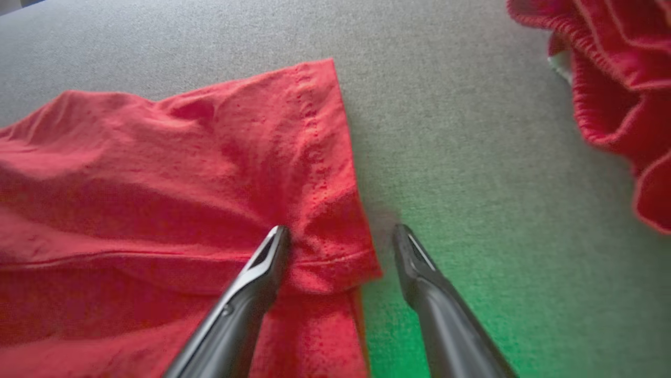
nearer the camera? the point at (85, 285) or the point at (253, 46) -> The point at (85, 285) is nearer the lens.
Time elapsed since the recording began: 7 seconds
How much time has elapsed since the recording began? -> The elapsed time since the recording began is 7 seconds.
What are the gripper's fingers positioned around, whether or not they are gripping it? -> The corner of a piece of red fabric
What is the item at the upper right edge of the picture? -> A piece of bunched red fabric
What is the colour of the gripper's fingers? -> Dark grey or black
